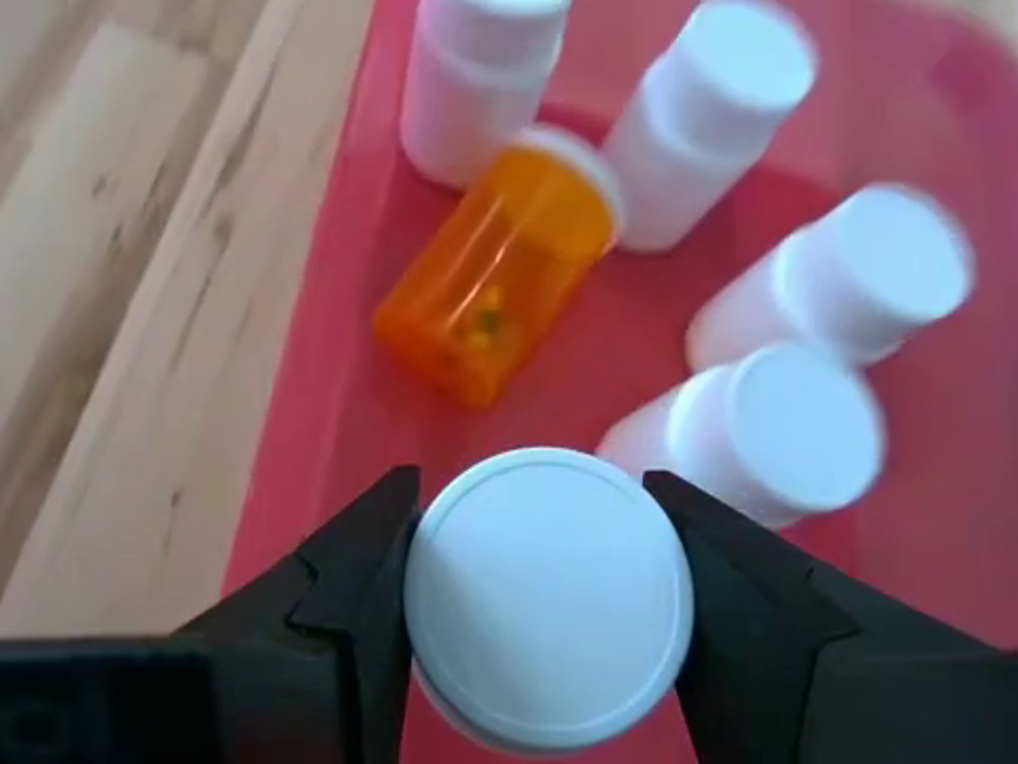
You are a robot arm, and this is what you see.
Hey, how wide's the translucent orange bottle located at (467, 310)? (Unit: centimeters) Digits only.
3.8
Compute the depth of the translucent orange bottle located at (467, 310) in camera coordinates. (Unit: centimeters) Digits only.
17.9
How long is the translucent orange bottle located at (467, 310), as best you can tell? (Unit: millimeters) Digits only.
75
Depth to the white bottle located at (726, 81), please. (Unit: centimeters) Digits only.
16.8
